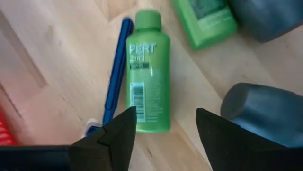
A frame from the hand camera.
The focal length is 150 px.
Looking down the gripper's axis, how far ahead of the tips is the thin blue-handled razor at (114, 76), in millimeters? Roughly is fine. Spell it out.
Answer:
Thirty-nine millimetres
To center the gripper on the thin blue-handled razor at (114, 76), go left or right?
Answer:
Left
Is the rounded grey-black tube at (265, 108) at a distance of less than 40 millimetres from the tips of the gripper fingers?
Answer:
No
